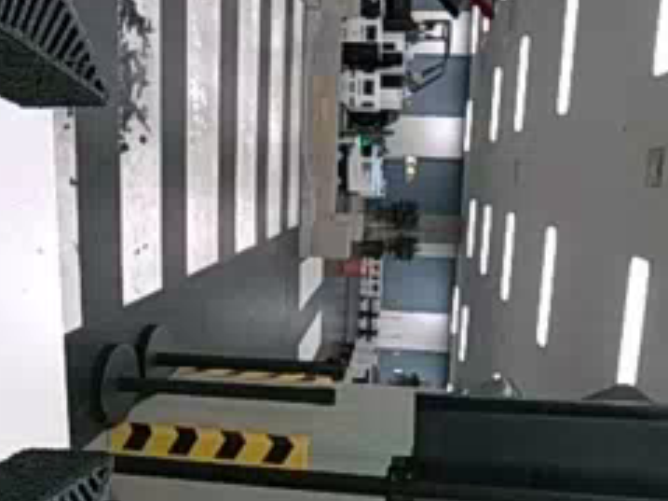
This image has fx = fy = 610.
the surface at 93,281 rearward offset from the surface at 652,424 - 71 centimeters
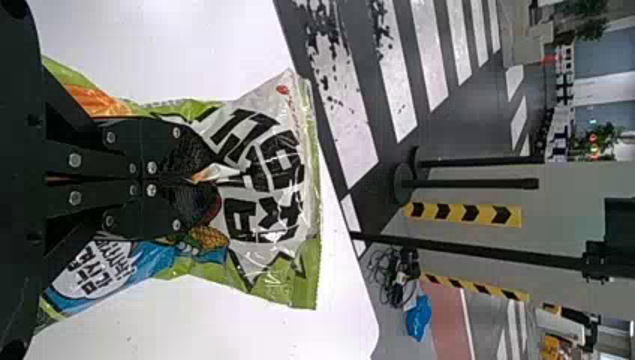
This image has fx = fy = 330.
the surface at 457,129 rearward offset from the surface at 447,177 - 64 centimeters
